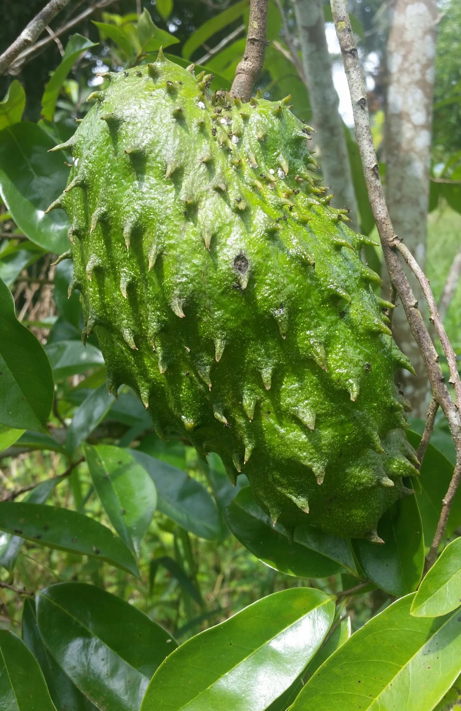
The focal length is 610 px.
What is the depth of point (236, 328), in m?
0.244
